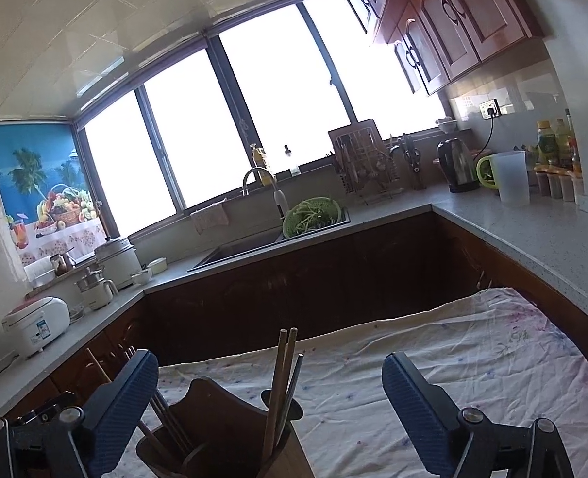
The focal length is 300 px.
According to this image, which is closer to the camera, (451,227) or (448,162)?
(451,227)

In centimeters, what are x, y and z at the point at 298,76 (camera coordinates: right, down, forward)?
(5.2, -107.0, 175.6)

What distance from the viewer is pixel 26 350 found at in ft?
2.737

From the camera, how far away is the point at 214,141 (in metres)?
1.940

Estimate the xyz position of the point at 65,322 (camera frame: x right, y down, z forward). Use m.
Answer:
(-1.080, 0.374, 1.075)

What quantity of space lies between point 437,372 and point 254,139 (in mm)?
1788

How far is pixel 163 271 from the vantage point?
166.7 cm

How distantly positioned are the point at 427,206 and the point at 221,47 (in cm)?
169.9

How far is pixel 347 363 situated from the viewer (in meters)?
0.456

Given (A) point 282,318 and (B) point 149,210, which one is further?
(B) point 149,210

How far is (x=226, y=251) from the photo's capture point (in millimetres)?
1698

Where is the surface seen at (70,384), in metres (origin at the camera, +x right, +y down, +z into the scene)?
(-0.837, 0.530, 0.789)

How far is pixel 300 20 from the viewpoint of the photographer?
1.648m

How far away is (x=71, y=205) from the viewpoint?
1.756 m

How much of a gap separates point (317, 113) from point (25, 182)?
1.992 m

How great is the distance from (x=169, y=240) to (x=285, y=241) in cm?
102.8

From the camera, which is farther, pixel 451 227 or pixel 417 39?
pixel 417 39

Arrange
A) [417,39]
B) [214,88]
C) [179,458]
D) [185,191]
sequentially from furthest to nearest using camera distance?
[185,191] → [214,88] → [417,39] → [179,458]

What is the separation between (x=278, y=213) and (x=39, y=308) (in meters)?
1.385

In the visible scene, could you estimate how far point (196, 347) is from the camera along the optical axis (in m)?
1.445

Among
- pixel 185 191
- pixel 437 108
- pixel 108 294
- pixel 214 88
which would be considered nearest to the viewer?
pixel 108 294

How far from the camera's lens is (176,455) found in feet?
0.742

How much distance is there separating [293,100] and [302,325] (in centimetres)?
137.5
